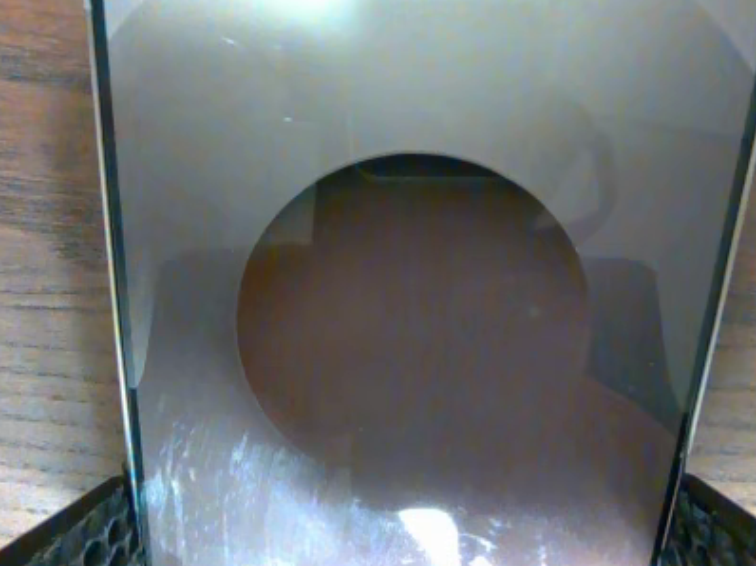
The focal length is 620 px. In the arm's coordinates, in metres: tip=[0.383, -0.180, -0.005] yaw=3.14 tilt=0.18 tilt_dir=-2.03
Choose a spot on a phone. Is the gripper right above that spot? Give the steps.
Phone: pixel (430, 139)
Going straight down, the gripper lands at: (384, 517)
Offset right in the image ≈ 0.004 m
Offset up in the image ≈ 0.057 m
Image right, in the arm's axes = (cos(yaw), sin(yaw)) = (cos(3.14), sin(3.14)) = (-1.000, 0.002)
Image up, in the arm's axes = (-sin(yaw), cos(yaw)) = (-0.002, -1.000)
Move = offset right × image right + offset up × image up = 0.004 × (-1.000, 0.002) + 0.057 × (-0.002, -1.000) = (-0.004, -0.057) m
Goal = tip + move = (0.383, -0.180) + (-0.004, -0.057) = (0.379, -0.237) m
Distance to move = √((-0.004)² + (-0.057)²) = 0.057 m
Lined up (within 0.02 m)? 0.057 ≥ 0.02, so no
